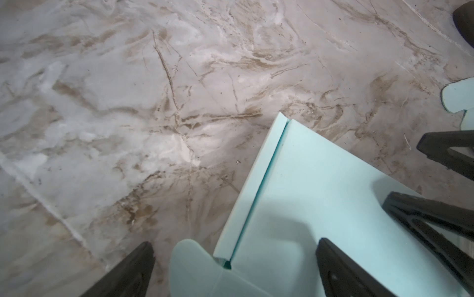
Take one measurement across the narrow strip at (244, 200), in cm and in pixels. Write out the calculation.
Actual size: about 9.8 cm
Endpoints: (220, 257), (281, 113)
Size in pixels = sqrt((281 - 220)^2 + (257 - 113)^2) = 156 px
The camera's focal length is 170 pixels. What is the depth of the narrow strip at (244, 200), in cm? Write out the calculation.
Distance from the camera = focal length * actual size / size in pixels = 170 * 9.8 / 156 = 10.7 cm
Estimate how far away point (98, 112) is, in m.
0.140
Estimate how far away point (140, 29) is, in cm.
17.1
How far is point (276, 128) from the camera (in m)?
0.120
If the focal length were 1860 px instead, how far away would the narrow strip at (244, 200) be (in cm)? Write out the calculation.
Distance from the camera = focal length * actual size / size in pixels = 1860 * 9.8 / 156 = 116.8 cm
